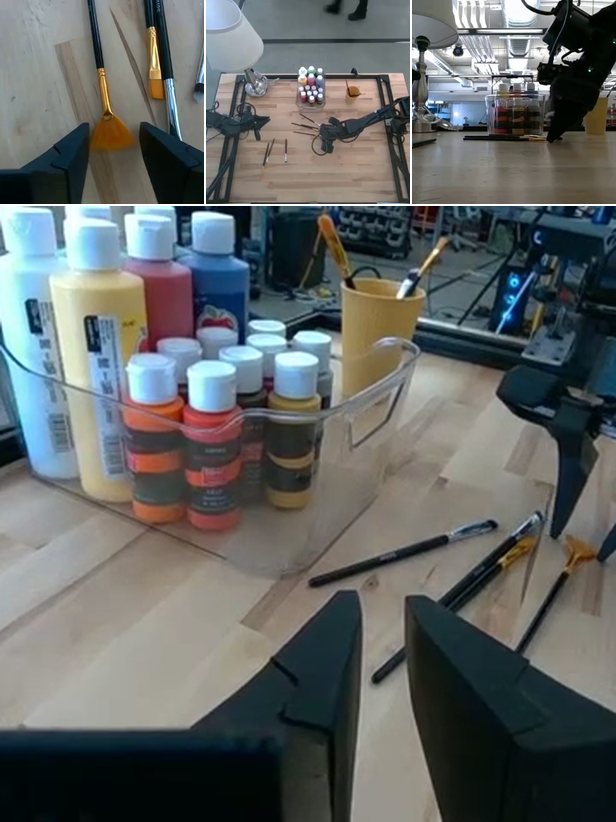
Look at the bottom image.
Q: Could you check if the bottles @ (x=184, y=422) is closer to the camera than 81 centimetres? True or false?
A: true
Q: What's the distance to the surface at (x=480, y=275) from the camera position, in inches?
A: It's about 143.3 inches away.
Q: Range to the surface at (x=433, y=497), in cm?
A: It's roughly 42.3 centimetres from the lens.
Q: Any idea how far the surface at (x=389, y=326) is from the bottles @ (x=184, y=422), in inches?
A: Best guess: 10.8 inches.
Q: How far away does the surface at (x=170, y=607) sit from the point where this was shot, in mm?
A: I'd say 294 millimetres.
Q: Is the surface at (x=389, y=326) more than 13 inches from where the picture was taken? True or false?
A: true
